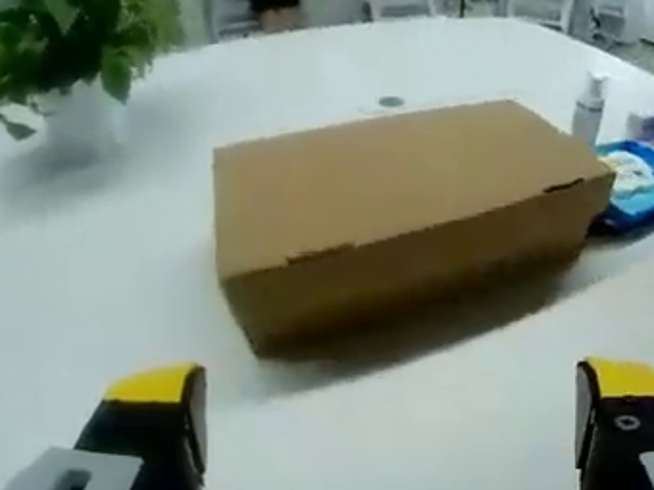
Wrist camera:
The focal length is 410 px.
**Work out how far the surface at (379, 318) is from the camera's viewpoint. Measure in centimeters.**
29.0 cm

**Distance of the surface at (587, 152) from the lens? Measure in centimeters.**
28.0 cm

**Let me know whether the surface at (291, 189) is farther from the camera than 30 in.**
no

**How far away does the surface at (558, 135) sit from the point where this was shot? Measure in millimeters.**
304 mm

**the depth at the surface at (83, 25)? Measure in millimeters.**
398 mm

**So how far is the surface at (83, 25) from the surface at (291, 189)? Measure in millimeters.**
393 mm

